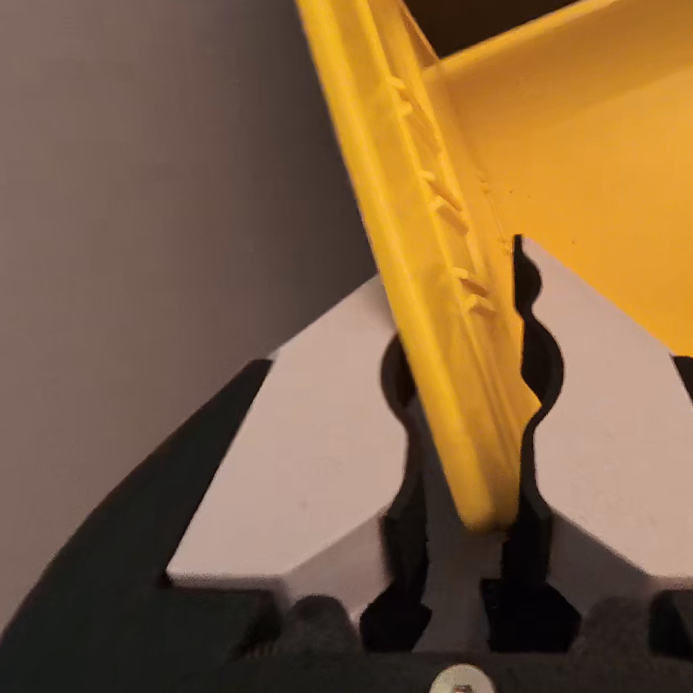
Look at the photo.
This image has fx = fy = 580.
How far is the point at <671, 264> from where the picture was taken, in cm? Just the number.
16.5
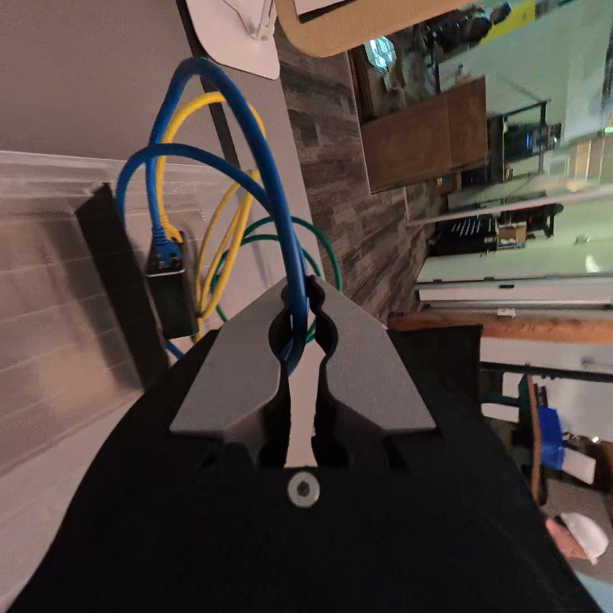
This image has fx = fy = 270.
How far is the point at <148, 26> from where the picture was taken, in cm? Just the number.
28.0
